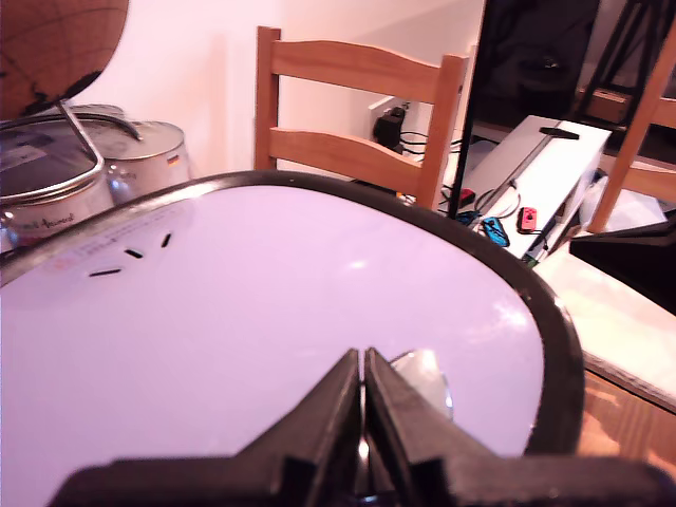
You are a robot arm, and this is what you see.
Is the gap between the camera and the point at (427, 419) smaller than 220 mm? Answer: yes
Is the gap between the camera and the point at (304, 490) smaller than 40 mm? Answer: no
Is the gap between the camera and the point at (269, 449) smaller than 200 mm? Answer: yes
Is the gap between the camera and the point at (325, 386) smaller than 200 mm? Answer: yes
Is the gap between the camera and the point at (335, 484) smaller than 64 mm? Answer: no
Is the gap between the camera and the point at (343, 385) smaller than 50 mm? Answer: no
